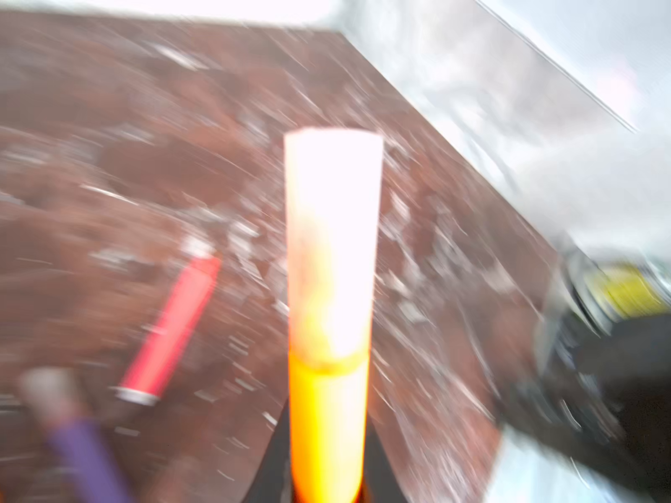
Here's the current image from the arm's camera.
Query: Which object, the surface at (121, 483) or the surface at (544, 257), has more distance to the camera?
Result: The surface at (544, 257), by depth.
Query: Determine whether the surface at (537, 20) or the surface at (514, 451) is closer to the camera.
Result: That's the surface at (514, 451).
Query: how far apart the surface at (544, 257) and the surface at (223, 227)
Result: 55.5 centimetres
